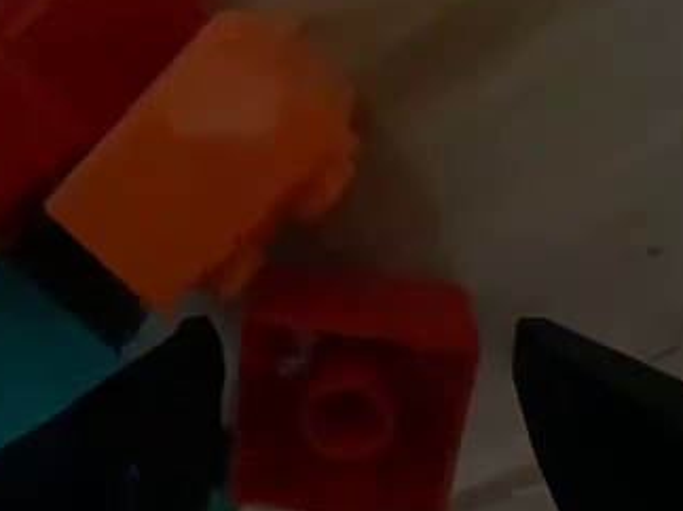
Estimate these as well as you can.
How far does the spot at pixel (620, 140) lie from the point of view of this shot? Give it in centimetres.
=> 10.3
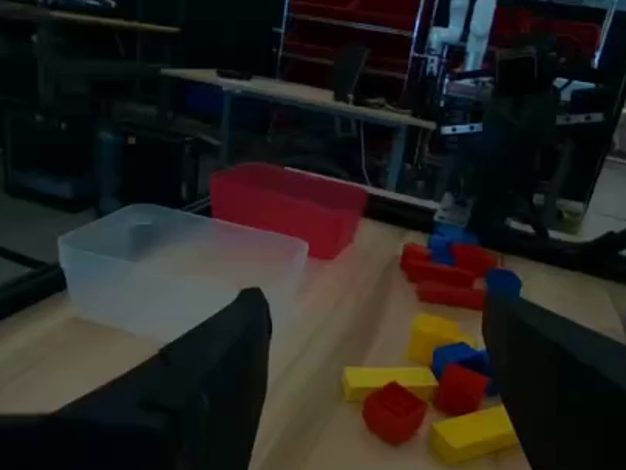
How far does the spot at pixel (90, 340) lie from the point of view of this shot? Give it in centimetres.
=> 39.9
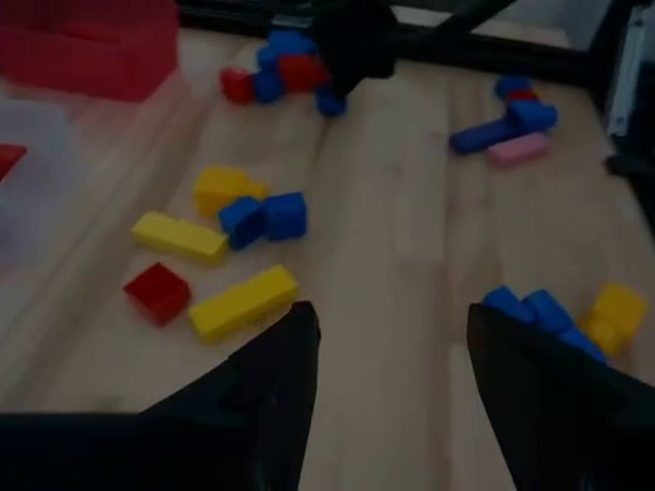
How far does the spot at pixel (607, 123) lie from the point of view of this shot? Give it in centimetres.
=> 51.9
